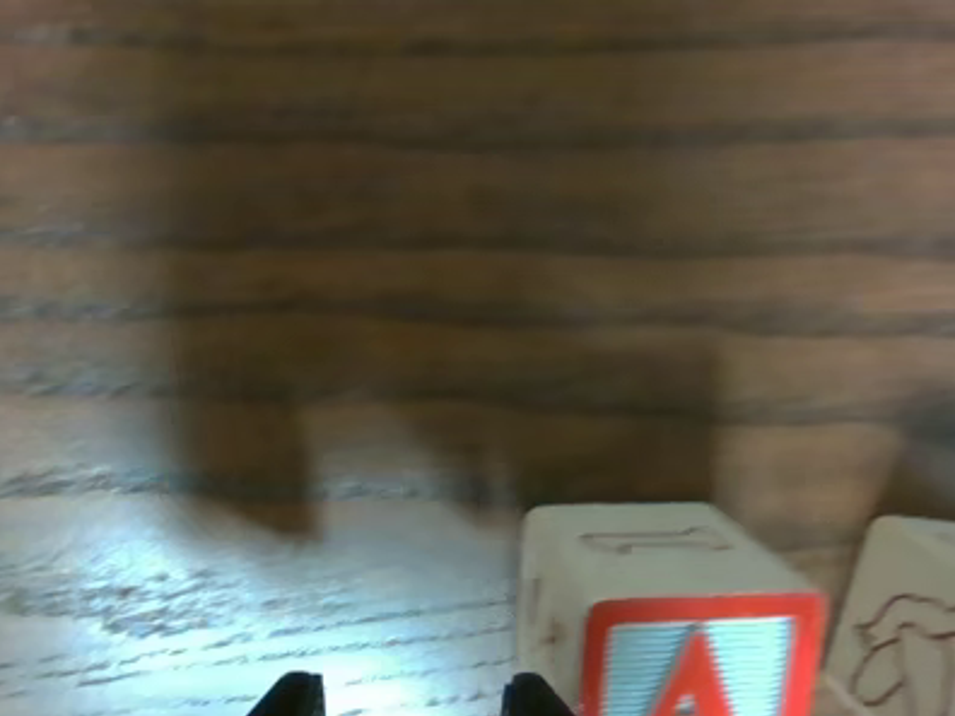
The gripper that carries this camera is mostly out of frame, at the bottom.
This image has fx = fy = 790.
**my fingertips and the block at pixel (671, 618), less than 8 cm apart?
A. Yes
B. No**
A. Yes

